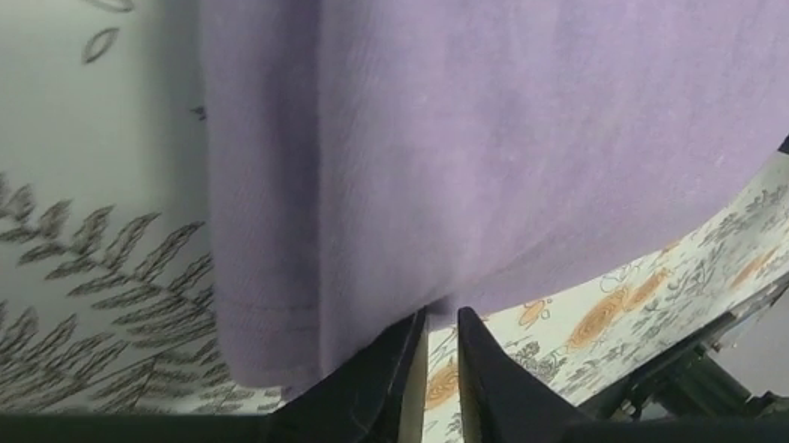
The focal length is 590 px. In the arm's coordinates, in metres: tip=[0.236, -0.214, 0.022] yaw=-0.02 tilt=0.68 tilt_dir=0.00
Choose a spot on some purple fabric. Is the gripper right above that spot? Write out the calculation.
Purple fabric: pixel (592, 80)
Going straight down, the gripper lands at: (436, 315)
Gap right in the image ~ 0.036 m
Gap up in the image ~ 0.058 m
Image right, in the arm's axes = (cos(yaw), sin(yaw)) = (cos(-0.02), sin(-0.02)) = (1.000, -0.020)
Image up, in the arm's axes = (-sin(yaw), cos(yaw)) = (0.020, 1.000)
Move = gap right * image right + gap up * image up = 0.036 * (1.000, -0.020) + 0.058 * (0.020, 1.000) = (0.037, 0.057) m
New position = tip + move = (0.236, -0.214) + (0.037, 0.057) = (0.273, -0.157) m
Length of the move = sqrt(0.037**2 + 0.057**2) = 0.068 m
Lined up (within 0.02 m)? 0.068 >= 0.02, so no
